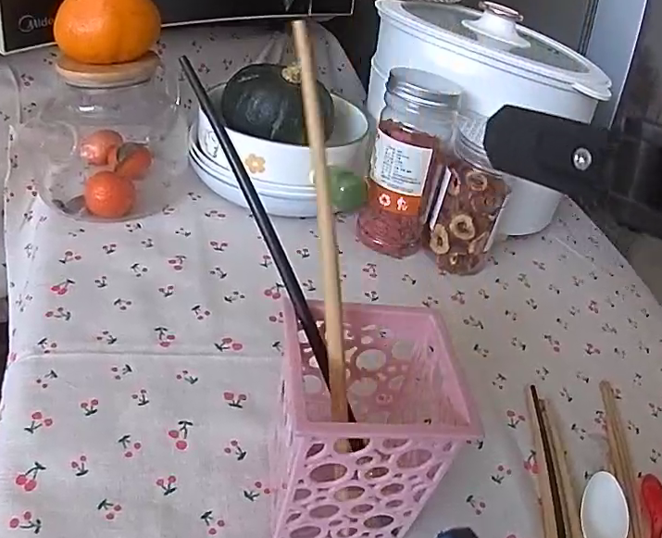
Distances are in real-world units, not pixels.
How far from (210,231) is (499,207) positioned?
23.1 cm

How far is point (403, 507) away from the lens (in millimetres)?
245

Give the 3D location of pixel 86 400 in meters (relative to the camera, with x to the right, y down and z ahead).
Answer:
(-0.137, 0.073, 0.293)

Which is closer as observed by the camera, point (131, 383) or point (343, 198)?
point (131, 383)

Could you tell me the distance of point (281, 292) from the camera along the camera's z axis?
40.8cm

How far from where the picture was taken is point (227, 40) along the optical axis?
63.9 cm

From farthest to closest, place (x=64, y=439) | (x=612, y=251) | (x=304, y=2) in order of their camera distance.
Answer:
(x=304, y=2)
(x=612, y=251)
(x=64, y=439)

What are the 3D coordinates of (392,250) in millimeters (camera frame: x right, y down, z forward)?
(51, -16, 474)

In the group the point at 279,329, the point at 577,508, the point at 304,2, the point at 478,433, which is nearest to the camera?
the point at 478,433

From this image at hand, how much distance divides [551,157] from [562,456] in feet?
0.879

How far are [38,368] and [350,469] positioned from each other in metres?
0.203

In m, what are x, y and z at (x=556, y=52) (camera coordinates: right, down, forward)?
(0.239, -0.224, 0.521)

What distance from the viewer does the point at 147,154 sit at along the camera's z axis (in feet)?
1.610

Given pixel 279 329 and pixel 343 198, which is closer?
pixel 279 329

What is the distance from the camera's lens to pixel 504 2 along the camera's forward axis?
28.12 inches

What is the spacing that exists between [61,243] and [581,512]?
408 millimetres

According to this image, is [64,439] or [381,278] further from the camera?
[381,278]

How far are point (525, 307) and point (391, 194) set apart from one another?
146 mm

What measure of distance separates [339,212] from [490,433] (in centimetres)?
24.5

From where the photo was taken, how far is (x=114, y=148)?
430mm

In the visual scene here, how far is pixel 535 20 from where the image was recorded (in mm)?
694

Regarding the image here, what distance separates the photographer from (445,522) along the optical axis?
28.5cm

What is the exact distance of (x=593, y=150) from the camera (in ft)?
0.394
